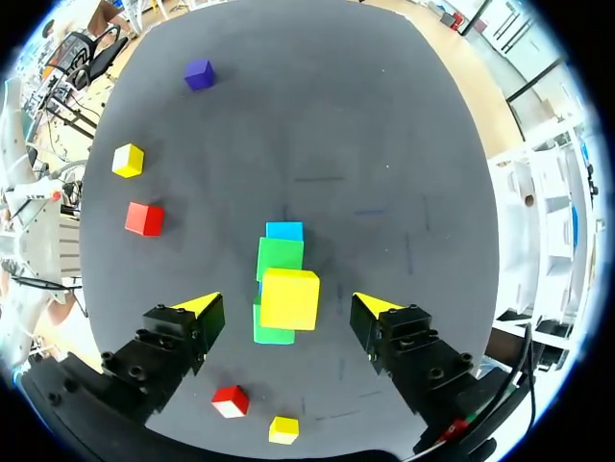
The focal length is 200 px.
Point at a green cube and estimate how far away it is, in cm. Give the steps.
Position in the image: (282, 254)
Edge pixels: (257, 259), (302, 262)
Span in the image = √((302 − 257)² + (262 − 259)²) = 45 px
True span ≈ 3.0 cm
Distance from the camera = focal length × true span ÷ span in the image = 200 × 3.0 ÷ 45 = 13.3 cm
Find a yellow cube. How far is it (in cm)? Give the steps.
Position in the image: (289, 300)
Edge pixels: (261, 297), (318, 301)
Span in the image = √((318 − 261)² + (301 − 297)²) = 57 px
True span ≈ 3.0 cm
Distance from the camera = focal length × true span ÷ span in the image = 200 × 3.0 ÷ 57 = 10.5 cm
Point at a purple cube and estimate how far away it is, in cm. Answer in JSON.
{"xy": [199, 76], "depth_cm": 18.2}
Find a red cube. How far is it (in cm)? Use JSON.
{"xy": [144, 218], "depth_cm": 16.0}
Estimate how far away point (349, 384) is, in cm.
17.9
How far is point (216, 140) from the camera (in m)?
0.20
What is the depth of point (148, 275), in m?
0.18
